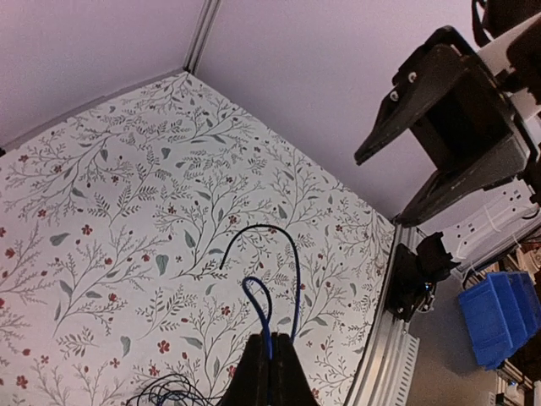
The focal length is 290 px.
Q: nearer the camera? pixel (248, 166) or pixel (94, 326)
A: pixel (94, 326)
Q: Distance, the blue bin located at (499, 317) to pixel (429, 104) in cm? Just the number.
A: 67.8
Q: Find the distance between pixel (144, 63) and the camera. Measure in cm. Just the number.
A: 61.2
Q: For this image, is the blue bin located at (499, 317) less than 100 cm away from the camera?
A: Yes.
Q: Find the distance between pixel (318, 35) and the camera. Measure in cm. Just the number.
A: 58.5
Q: please estimate depth for pixel (101, 12)
Measure in cm. Just the number.
A: 39.4
Q: Which is the far one, pixel (429, 104) or pixel (206, 348)?
A: pixel (206, 348)
